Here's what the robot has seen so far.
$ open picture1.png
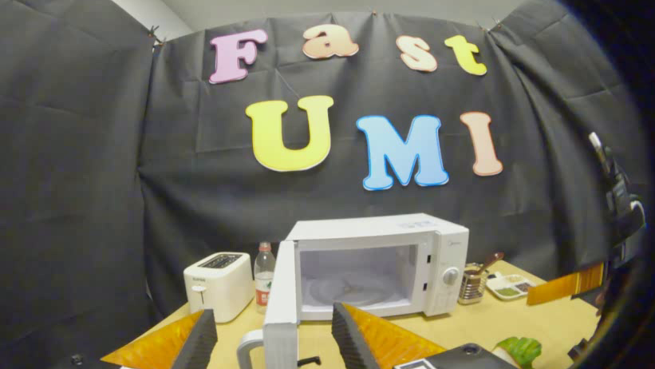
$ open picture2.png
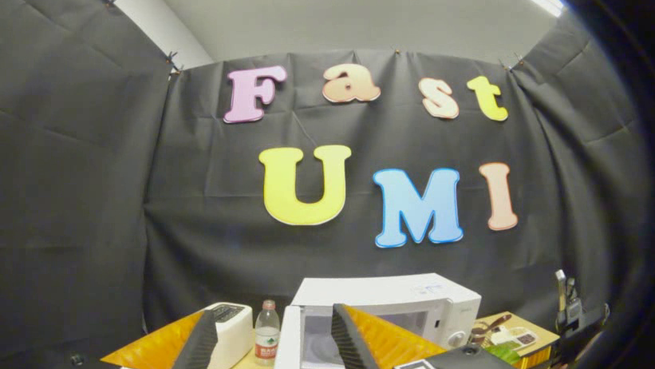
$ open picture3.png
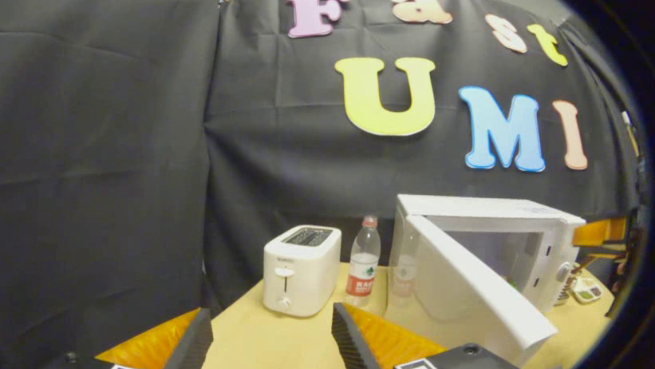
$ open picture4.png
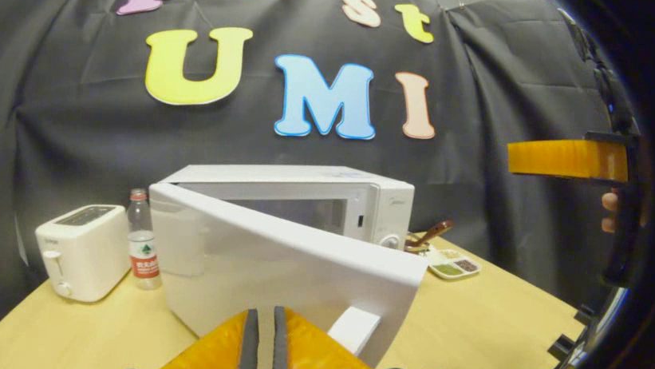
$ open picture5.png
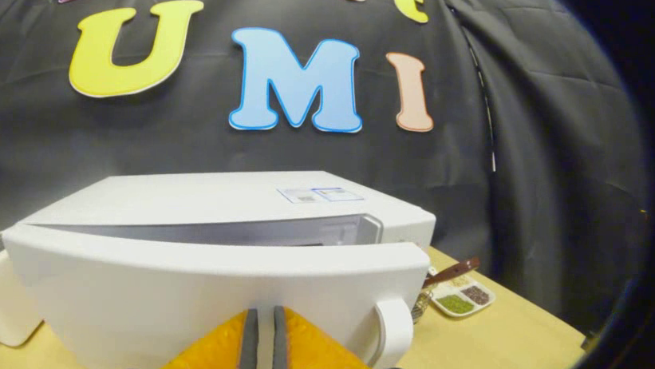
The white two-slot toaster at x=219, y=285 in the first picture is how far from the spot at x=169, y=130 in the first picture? Estimated: 77.1 cm.
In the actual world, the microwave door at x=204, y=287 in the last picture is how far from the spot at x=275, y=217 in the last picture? It comes to 10.9 cm.
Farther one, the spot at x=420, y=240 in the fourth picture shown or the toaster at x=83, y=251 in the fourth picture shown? That would be the spot at x=420, y=240 in the fourth picture shown.
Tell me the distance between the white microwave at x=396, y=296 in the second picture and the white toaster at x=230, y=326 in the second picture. 41.3 cm
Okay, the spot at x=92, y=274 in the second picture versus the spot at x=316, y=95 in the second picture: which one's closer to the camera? The spot at x=92, y=274 in the second picture is closest.
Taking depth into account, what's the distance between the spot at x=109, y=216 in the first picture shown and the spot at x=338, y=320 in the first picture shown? About 94.6 cm.
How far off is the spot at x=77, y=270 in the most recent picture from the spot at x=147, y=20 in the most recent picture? They're about 67.0 cm apart.
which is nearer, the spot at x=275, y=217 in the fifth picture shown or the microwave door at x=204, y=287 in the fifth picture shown The microwave door at x=204, y=287 in the fifth picture shown is closer to the camera.
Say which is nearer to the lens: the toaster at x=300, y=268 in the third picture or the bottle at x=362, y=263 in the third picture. The toaster is nearer the lens.
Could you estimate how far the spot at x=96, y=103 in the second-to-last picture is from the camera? Estimated at 49.2 cm.
